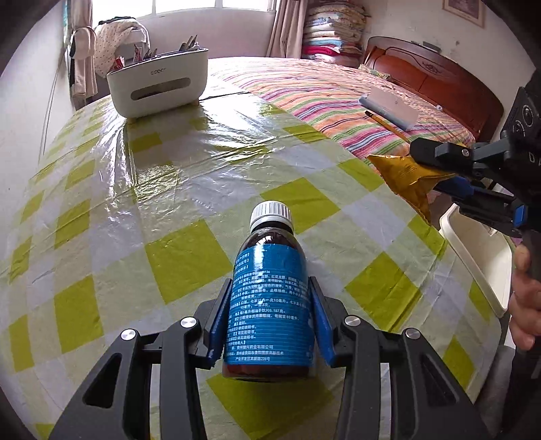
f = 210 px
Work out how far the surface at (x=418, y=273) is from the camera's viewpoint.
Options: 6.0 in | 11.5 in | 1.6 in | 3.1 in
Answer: 6.0 in
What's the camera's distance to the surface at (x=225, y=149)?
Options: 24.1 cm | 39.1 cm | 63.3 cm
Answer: 24.1 cm
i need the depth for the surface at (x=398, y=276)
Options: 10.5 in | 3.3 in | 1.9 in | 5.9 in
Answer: 5.9 in
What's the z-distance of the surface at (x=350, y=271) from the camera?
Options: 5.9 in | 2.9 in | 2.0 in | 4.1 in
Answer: 5.9 in
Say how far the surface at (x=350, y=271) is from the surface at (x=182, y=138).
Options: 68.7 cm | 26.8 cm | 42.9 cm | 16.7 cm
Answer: 26.8 cm
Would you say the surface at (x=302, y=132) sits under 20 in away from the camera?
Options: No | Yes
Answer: Yes
